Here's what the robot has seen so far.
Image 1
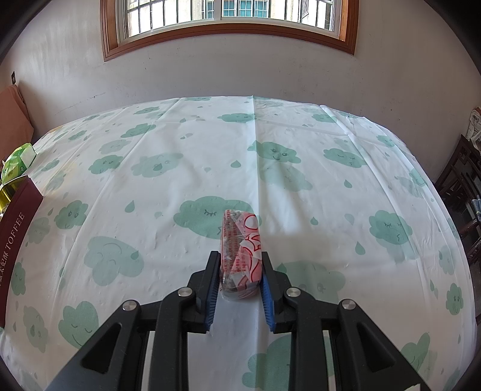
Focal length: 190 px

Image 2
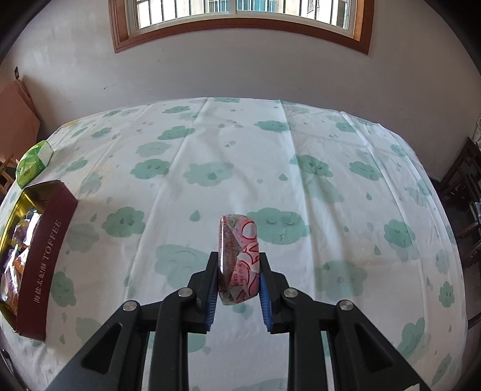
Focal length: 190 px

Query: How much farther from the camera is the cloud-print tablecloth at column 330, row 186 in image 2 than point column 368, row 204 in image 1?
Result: 5.9 cm
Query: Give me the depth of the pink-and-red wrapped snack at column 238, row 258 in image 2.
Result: 10.1 cm
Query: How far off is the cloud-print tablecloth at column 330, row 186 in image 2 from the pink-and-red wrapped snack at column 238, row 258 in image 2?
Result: 18.6 cm
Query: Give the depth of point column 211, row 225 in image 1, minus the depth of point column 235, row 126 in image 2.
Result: -16.3 cm
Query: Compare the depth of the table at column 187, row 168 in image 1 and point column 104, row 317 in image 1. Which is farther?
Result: the table at column 187, row 168 in image 1
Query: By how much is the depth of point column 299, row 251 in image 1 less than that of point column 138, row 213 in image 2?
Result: 6.7 cm
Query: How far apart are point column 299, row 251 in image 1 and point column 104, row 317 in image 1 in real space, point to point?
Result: 16.1 cm
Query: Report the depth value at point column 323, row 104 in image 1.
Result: 88.2 cm
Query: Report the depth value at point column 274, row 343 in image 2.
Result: 12.3 cm
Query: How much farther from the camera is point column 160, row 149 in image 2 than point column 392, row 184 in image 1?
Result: 8.3 cm
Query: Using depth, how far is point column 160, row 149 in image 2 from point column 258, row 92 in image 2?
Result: 89.9 cm
